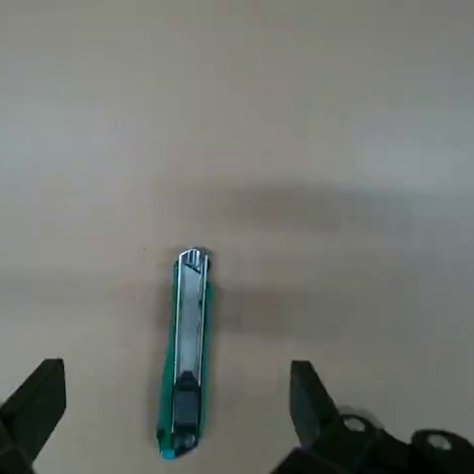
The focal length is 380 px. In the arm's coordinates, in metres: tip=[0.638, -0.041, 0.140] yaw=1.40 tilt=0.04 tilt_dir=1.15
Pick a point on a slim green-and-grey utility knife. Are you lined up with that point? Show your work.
Slim green-and-grey utility knife: at (184, 387)
Where the gripper would land: (185, 287)
Offset right in the picture ≈ -0.002 m
Offset up in the picture ≈ -0.076 m
Picture right, in the arm's axes = (cos(yaw), sin(yaw)) = (cos(1.40), sin(1.40)) = (0.170, 0.985)
Picture up, in the arm's axes = (-sin(yaw), cos(yaw)) = (-0.985, 0.170)
Move = offset right * picture right + offset up * picture up = -0.002 * (0.170, 0.985) + (-0.076) * (-0.985, 0.170) = (0.075, -0.015) m
New position = tip + move = (0.638, -0.041) + (0.075, -0.015) = (0.713, -0.056) m
Distance to move = sqrt(0.075^2 + (-0.015)^2) = 0.076 m
Lined up (within 0.02 m)? 0.076 >= 0.02, so no
